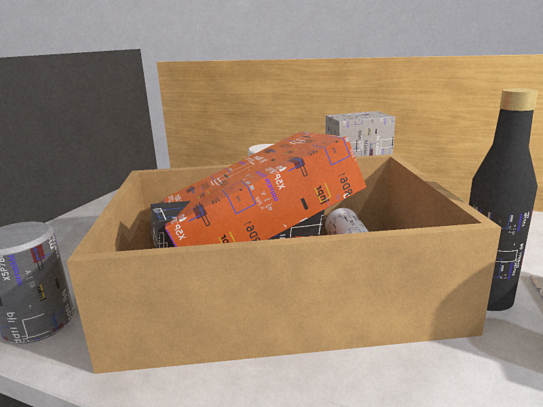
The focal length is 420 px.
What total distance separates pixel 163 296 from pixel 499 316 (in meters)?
0.350

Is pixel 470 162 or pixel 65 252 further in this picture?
pixel 470 162

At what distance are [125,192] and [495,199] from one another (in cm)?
40.8

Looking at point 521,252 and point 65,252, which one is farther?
point 65,252

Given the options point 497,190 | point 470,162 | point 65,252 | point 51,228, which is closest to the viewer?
point 497,190

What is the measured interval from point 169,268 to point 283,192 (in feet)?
0.439

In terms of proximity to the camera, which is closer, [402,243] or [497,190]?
[402,243]

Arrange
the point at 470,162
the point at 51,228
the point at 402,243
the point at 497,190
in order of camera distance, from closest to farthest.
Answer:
the point at 402,243, the point at 497,190, the point at 51,228, the point at 470,162

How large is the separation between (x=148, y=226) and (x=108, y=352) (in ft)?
0.817

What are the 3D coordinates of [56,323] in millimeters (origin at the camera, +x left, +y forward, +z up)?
(228, 449, -128)

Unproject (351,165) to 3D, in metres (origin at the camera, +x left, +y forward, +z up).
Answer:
(-0.082, 0.436, 0.039)

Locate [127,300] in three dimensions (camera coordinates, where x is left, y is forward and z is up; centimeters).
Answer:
(12.6, 37.2, -8.5)

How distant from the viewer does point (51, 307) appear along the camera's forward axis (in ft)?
1.446

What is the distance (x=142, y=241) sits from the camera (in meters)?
0.579

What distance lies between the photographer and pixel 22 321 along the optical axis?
427mm

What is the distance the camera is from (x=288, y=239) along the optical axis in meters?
0.376

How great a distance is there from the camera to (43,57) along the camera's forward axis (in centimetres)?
70.1

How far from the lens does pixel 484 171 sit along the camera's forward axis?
0.429 m

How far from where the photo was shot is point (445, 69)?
76.0 centimetres

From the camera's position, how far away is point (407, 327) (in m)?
0.413

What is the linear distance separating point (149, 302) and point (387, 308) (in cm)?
22.0

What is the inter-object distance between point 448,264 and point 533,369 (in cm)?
11.8

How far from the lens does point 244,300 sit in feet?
1.257
